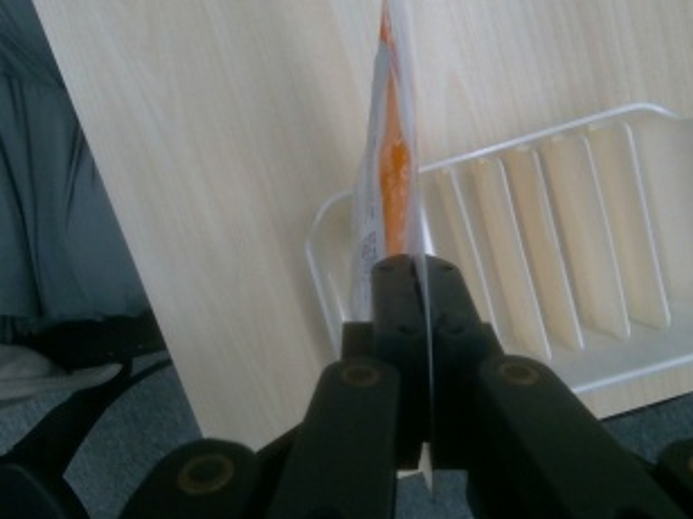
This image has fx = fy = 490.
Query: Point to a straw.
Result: Straw not visible
Query: Point to the tray, then give the depth in centimetres.
Result: (x=610, y=261), 31.2 cm
Query: Looking at this photo, what's the depth of the spot at pixel (x=14, y=281)?
Result: 40.1 cm
